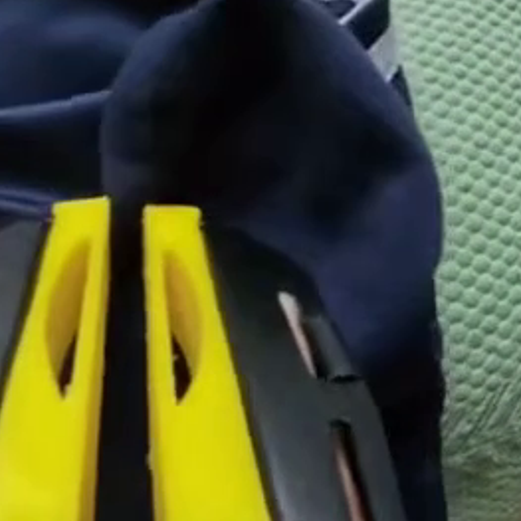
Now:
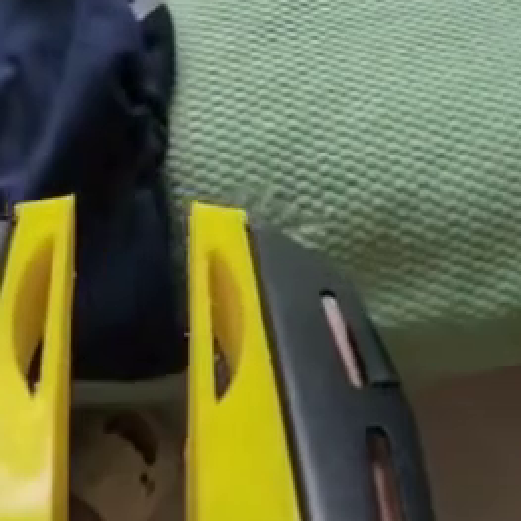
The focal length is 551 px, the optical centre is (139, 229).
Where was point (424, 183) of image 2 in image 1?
out of view
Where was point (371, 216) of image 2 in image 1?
out of view
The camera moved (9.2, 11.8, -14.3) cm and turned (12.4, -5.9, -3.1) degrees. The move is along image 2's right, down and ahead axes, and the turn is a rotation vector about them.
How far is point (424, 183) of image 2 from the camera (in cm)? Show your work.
In image 1: out of view, so can't triangulate
Estimated depth: about 27.1 cm
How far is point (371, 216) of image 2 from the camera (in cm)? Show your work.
In image 1: out of view, so can't triangulate
Estimated depth: about 27.4 cm
